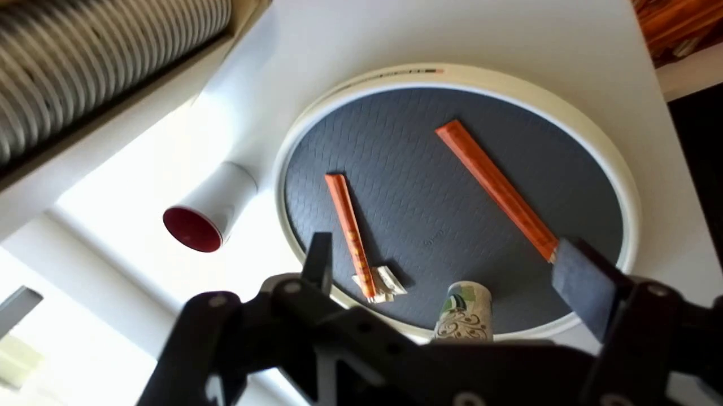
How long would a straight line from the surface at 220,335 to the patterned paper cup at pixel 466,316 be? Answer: Approximately 46.9 cm
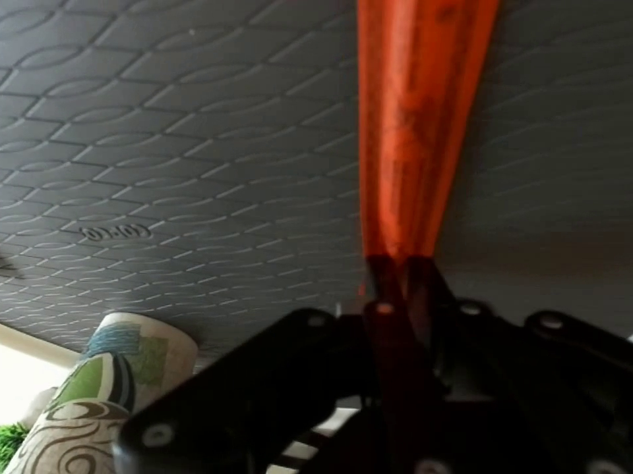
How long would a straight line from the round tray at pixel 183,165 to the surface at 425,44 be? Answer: Approximately 9.0 cm
